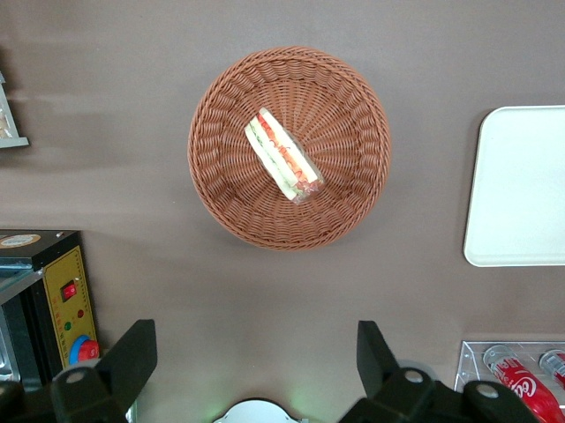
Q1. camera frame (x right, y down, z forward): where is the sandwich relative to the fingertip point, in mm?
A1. (12, -131, 288)

